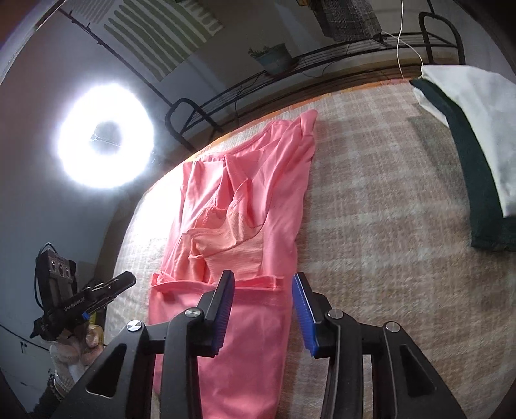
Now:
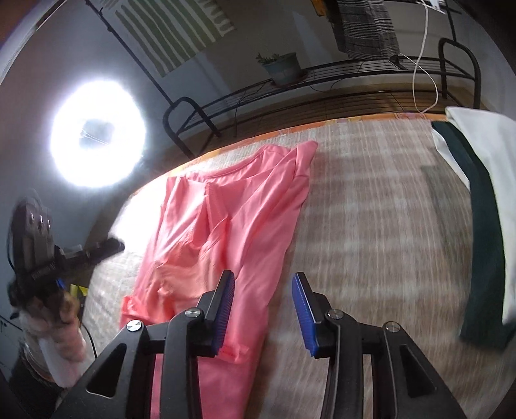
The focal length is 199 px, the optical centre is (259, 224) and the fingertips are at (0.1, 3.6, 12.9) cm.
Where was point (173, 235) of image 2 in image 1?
[197, 206]
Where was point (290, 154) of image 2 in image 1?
[295, 122]
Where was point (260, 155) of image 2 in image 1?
[268, 129]
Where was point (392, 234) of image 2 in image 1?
[391, 170]
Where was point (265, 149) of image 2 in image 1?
[272, 124]
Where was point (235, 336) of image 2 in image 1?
[269, 272]
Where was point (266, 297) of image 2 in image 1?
[293, 233]
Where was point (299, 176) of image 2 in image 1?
[305, 136]
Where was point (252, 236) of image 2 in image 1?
[273, 187]
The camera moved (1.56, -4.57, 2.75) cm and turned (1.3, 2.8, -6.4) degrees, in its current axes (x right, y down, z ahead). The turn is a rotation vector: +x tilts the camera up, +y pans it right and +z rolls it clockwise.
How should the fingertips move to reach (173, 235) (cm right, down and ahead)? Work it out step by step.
Match in image 1: (197, 206)
Lens distortion: small
With the camera's turn undone = (197, 206) rotated by (-1.3, -2.8, 6.4) degrees = (189, 203)
Shift in y = 203 − 235 = -32 px
Pixels from centre = 203 − 224 = -21 px
Depth = (focal length × move down − pixels from centre × move ahead) ÷ shift = (199 × (-4.57) − (-21) × 2.75) ÷ (-32) = (-909.43 − (-57.75)) ÷ (-32) = -851.68 ÷ (-32) = 26.6 cm
Right of the camera ≈ -12.3 cm
Down from the camera ≈ 1.5 cm
Offset = (right, down, depth) − fingertips = (-12.3, 1.5, 26.6) − (0.1, 3.6, 12.9) = (-12.4, -2.1, 13.7) cm
Between the fingers? no
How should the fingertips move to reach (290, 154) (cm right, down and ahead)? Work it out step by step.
Match in image 1: (295, 122)
Lens distortion: too large to triangulate
Depth by eye ≈ 21.7 cm
Right of the camera ≈ 3.5 cm
Down from the camera ≈ -8.0 cm
Offset = (right, down, depth) − fingertips = (3.5, -8.0, 21.7) − (0.1, 3.6, 12.9) = (3.4, -11.6, 8.8) cm
Between the fingers? no
